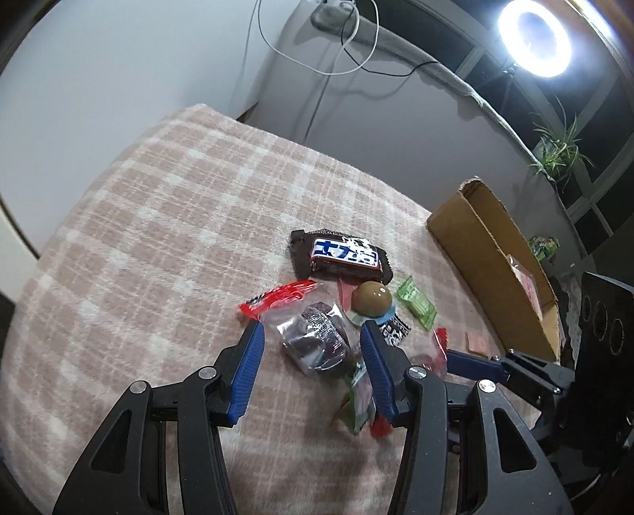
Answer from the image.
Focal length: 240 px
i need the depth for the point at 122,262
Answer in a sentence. From where the picture was taken, the point at 122,262 is about 11.6 centimetres away.
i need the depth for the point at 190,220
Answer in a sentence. From where the picture was taken, the point at 190,220 is about 15.0 centimetres away.
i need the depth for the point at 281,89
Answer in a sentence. From where the picture was taken, the point at 281,89 is about 51.1 centimetres away.
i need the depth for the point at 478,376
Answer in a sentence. From where the picture was taken, the point at 478,376 is about 13.7 centimetres away.
